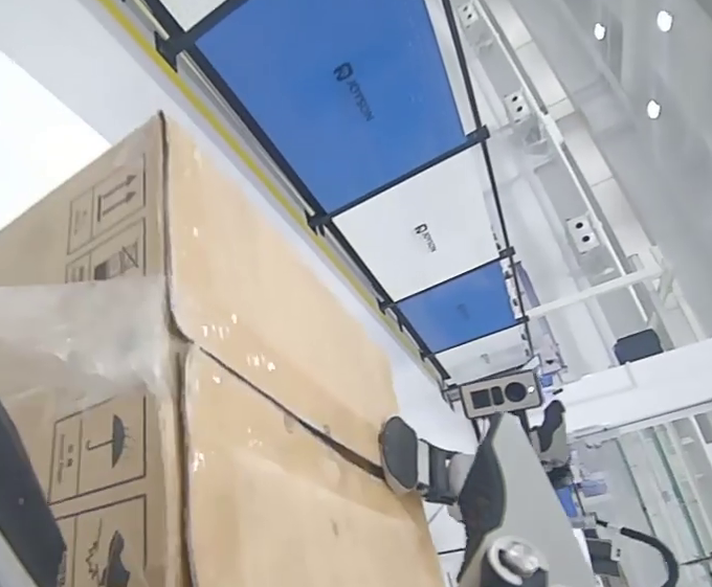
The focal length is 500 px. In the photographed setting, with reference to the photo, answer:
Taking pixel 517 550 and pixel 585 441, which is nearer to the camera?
pixel 517 550

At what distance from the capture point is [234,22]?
90.84 inches

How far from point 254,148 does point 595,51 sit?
639.9 centimetres

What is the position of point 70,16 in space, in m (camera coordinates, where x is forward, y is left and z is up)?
(1.704, 0.962, 0.958)

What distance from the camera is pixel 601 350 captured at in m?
7.370

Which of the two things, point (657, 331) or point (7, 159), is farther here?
point (657, 331)

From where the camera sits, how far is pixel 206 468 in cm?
16.4

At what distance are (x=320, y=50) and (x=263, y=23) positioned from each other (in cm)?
29.7

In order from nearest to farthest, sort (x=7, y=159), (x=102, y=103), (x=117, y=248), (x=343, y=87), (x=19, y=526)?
(x=19, y=526) < (x=117, y=248) < (x=7, y=159) < (x=102, y=103) < (x=343, y=87)

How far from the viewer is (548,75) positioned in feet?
24.978

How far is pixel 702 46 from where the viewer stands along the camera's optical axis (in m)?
6.788

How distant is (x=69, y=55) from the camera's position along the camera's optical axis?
160.7 cm

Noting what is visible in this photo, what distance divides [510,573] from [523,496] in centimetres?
2.0

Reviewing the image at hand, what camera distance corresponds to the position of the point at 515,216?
7.261 meters

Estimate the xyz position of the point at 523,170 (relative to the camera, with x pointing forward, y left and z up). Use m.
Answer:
(7.290, -2.056, 1.515)

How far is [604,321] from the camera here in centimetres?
744.7

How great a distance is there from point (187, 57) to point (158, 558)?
2.613 m

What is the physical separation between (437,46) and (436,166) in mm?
772

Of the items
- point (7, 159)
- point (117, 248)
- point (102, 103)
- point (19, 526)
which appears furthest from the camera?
point (102, 103)

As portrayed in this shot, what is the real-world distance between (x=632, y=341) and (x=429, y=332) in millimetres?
3414

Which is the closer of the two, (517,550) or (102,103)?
(517,550)

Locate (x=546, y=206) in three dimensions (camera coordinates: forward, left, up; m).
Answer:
(7.310, -2.366, 1.056)

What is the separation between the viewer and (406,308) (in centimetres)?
468.3
